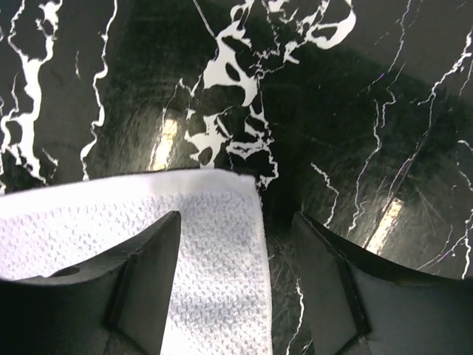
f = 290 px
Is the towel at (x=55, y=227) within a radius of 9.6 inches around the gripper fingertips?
Yes
